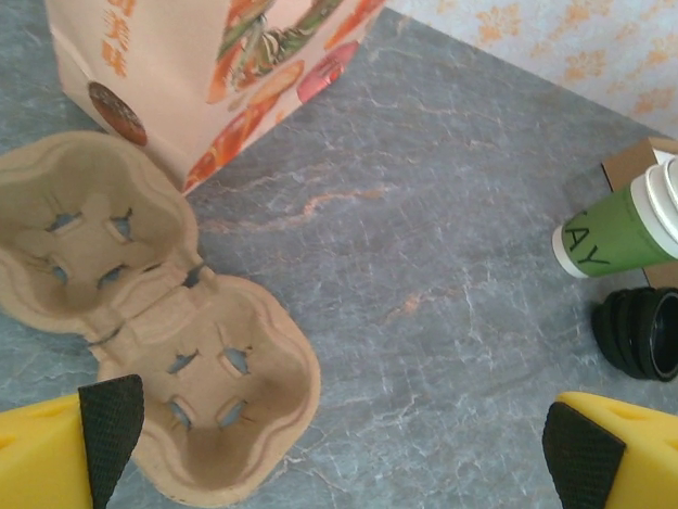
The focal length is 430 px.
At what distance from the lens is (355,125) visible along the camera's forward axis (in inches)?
15.45

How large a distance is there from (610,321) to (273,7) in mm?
405

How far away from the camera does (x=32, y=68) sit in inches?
11.15

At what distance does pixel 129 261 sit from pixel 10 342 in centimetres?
7.5

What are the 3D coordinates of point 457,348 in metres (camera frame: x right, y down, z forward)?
(0.098, 0.078, 0.355)

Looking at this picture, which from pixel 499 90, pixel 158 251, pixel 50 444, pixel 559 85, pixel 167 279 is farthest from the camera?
pixel 559 85

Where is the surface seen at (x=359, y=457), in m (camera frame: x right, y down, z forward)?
(0.014, 0.137, 0.288)

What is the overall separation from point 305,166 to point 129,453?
0.284 m

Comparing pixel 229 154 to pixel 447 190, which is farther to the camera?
pixel 447 190

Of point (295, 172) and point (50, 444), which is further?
point (295, 172)

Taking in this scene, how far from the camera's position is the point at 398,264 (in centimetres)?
35.9

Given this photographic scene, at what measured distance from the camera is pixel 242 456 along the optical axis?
0.738 feet

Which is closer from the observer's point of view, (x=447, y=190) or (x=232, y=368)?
(x=232, y=368)

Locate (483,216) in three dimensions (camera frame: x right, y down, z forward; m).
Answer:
(0.143, -0.038, 0.424)

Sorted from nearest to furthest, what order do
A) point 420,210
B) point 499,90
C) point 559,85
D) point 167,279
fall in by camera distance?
point 167,279 → point 420,210 → point 499,90 → point 559,85

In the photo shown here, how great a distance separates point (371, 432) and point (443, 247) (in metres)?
0.173

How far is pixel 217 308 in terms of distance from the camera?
0.841 feet

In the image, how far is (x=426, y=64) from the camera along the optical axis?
18.48 inches

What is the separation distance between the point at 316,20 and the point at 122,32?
0.100 meters

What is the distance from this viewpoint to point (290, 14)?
20.3 cm

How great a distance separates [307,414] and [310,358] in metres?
0.031

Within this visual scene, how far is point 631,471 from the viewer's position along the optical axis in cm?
6.9

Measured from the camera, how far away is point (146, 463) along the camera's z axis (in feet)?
0.653
